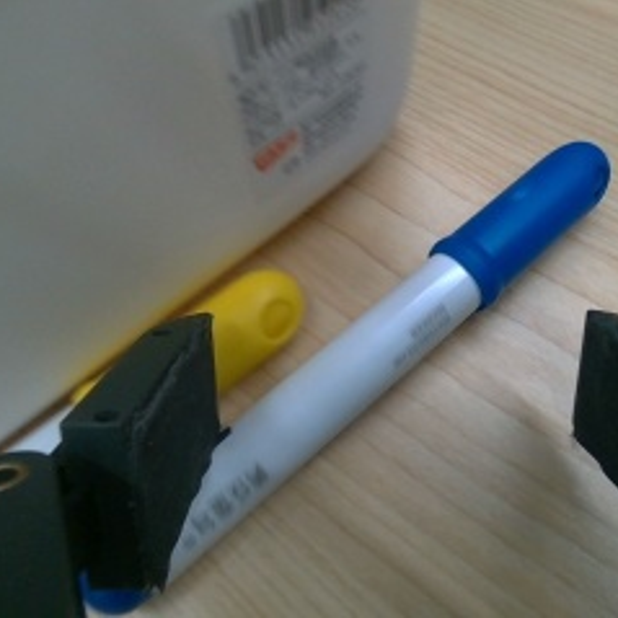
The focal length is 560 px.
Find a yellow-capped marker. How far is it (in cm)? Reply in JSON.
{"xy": [254, 309], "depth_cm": 10.9}
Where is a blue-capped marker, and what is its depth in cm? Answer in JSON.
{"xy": [314, 404], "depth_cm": 10.2}
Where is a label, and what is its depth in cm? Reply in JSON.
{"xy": [293, 34], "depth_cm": 8.2}
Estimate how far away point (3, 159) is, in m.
0.064
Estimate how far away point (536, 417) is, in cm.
11.4
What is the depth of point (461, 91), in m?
0.154
